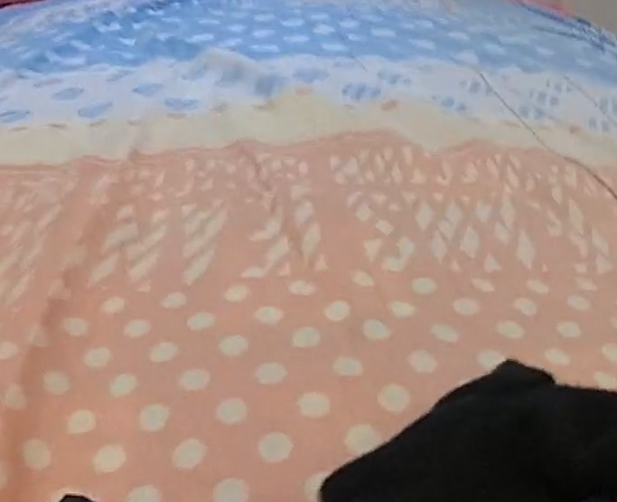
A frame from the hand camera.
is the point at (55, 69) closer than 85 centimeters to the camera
yes

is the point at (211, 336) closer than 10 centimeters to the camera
no

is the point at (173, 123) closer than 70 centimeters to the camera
yes

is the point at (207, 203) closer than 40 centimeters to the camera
yes

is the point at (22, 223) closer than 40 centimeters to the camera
yes

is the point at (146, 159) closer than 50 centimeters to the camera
yes

